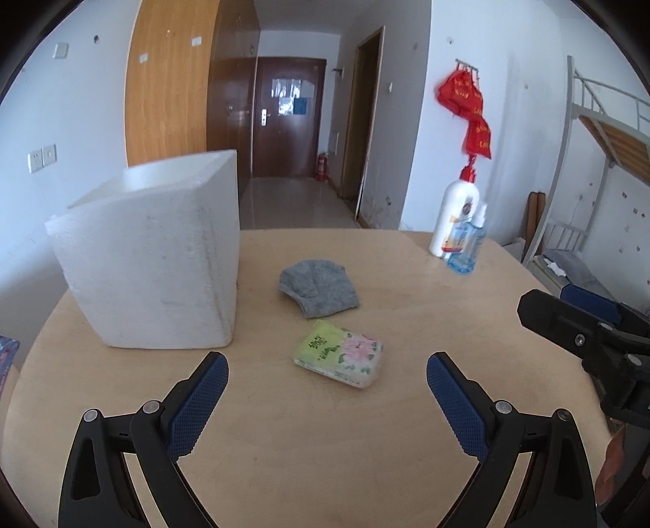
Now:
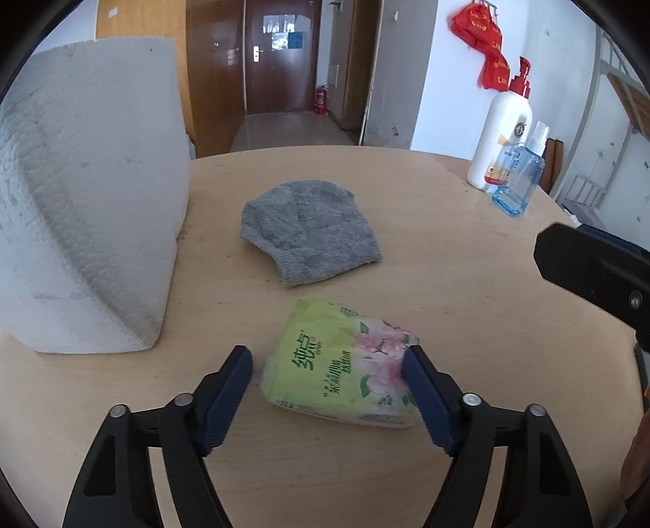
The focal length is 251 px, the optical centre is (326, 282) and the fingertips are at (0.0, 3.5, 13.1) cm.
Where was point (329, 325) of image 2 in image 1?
[331, 333]
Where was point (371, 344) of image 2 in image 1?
[353, 344]
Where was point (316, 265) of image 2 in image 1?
[322, 307]
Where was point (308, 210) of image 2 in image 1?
[318, 277]
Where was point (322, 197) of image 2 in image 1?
[326, 269]
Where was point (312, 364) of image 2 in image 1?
[321, 350]
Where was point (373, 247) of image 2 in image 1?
[355, 298]
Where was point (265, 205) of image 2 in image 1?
[294, 272]
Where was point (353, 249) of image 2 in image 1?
[343, 299]
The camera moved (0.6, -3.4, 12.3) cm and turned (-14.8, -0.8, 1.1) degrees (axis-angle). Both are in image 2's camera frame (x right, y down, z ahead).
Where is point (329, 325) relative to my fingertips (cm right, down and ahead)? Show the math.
Same point in image 1: (331, 333)
Lens distortion: small
Corrected for the turn = (331, 333) rotated by (14.8, 0.8, -1.1) degrees = (335, 267)
Disparity in y = 267 - 325 = -58 px
Pixels from centre = 267 - 282 = -15 px
Depth = (focal length × move down - pixels from centre × move ahead) / disparity = (251 × (-3.4) - (-15) × 12.3) / (-58) = (-853.4 - (-184.5)) / (-58) = -668.9 / (-58) = 11.5 cm
Right of the camera = (x - centre x) × depth / focal length = (329 - 326) × 11.5 / 251 = 0.1 cm
Down from the camera = (y - centre y) × depth / focal length = (325 - 282) × 11.5 / 251 = 2.0 cm
Offset = (right, down, depth) - fingertips = (0.1, 2.0, 11.5) - (0.0, 3.5, 13.1) = (0.1, -1.5, -1.6) cm
Between the fingers? no
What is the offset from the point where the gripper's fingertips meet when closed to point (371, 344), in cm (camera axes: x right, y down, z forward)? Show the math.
Same point in image 1: (353, 344)
Lens distortion: small
Corrected for the turn = (353, 344) rotated by (14.8, 0.8, -1.1) degrees = (356, 277)
Disparity in y = 277 - 344 = -67 px
Pixels from centre = 277 - 282 = -5 px
Depth = (focal length × move down - pixels from centre × move ahead) / disparity = (251 × (-3.4) - (-5) × 12.3) / (-67) = (-853.4 - (-61.5)) / (-67) = -791.9 / (-67) = 11.8 cm
Right of the camera = (x - centre x) × depth / focal length = (371 - 326) × 11.8 / 251 = 2.1 cm
Down from the camera = (y - centre y) × depth / focal length = (344 - 282) × 11.8 / 251 = 2.9 cm
Offset = (right, down, depth) - fingertips = (2.1, 2.9, 11.8) - (0.0, 3.5, 13.1) = (2.1, -0.6, -1.3) cm
Between the fingers? maybe
